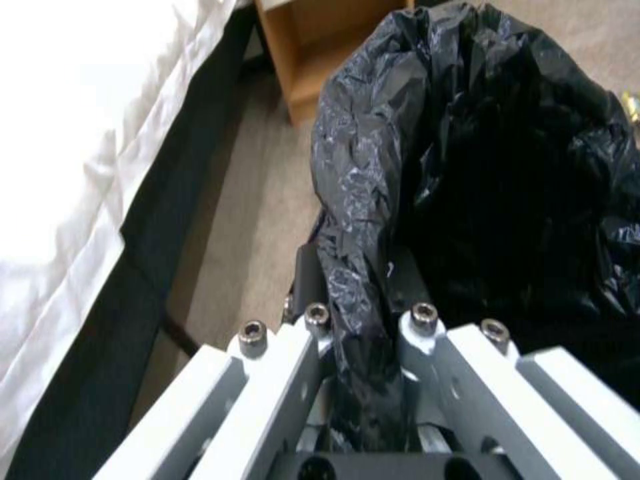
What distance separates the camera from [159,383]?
69.7 centimetres

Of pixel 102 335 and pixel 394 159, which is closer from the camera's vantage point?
pixel 394 159

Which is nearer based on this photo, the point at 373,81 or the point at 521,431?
the point at 521,431

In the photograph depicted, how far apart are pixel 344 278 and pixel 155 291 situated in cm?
49.4

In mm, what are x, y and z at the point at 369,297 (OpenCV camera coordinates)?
(15, 13, 96)

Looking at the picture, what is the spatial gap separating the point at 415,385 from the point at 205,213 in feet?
3.08

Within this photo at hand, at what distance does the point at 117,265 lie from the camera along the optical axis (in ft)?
1.45

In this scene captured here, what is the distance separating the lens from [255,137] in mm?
1088

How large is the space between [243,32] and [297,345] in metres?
1.04

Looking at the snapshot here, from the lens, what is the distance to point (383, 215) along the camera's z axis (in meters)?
0.11

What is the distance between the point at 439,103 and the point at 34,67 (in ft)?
1.34

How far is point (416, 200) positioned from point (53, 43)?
0.43m

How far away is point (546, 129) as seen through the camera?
0.15 m

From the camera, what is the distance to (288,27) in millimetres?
1065

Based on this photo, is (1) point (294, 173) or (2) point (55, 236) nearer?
(2) point (55, 236)

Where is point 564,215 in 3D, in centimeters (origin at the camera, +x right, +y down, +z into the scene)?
(13.5, -1.0, 17.6)

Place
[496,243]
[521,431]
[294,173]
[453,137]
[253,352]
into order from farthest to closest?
[294,173], [496,243], [453,137], [253,352], [521,431]

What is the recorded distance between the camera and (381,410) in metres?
0.09

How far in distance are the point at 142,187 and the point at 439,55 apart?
48.7 centimetres

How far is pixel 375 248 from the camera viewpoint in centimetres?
10.2

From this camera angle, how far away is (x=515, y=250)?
0.19m

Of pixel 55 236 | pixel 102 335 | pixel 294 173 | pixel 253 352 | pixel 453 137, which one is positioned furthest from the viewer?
pixel 294 173

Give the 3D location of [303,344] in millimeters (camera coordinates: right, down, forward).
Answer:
(-4, 21, 88)
